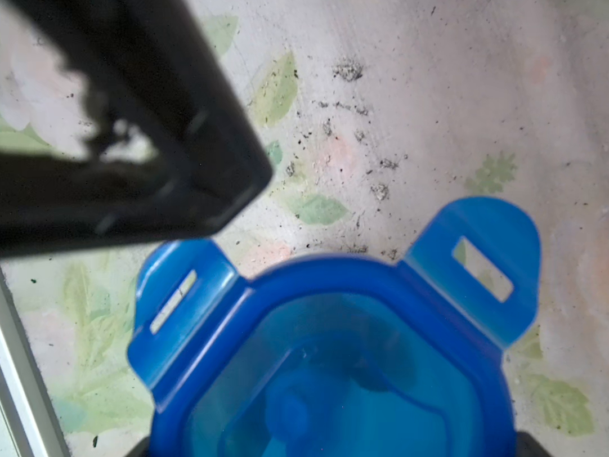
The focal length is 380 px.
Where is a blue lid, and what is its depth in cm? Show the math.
Location: (332, 429)
Endpoints: (140, 377), (502, 377)
Span in the image = 502 - 140 = 362 px
Real span ~ 8.2 cm
Depth = focal length * real span / span in the image = 380 * 8.2 / 362 = 8.6 cm
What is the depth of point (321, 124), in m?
0.232
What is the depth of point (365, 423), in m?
0.088
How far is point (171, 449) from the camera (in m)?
0.084
